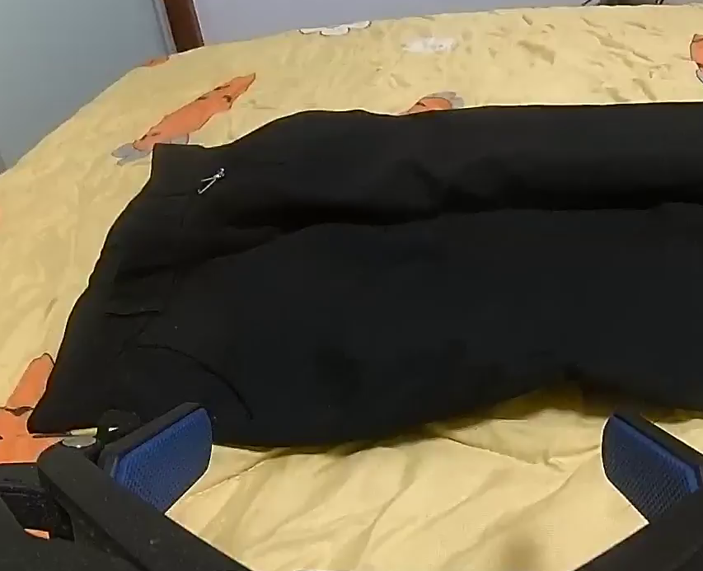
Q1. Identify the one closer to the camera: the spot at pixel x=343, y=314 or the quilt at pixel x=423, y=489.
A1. That would be the quilt at pixel x=423, y=489.

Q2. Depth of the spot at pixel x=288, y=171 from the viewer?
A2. Its depth is about 410 millimetres.

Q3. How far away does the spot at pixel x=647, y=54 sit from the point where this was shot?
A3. It's about 555 millimetres away.

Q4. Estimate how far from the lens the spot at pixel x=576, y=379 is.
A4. Depth: 233 millimetres.

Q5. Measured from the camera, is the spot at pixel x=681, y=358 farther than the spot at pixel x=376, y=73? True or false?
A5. false

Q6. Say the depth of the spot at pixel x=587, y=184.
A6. Maybe 342 millimetres.

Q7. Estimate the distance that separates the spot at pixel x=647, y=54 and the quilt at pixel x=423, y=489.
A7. Around 536 millimetres.

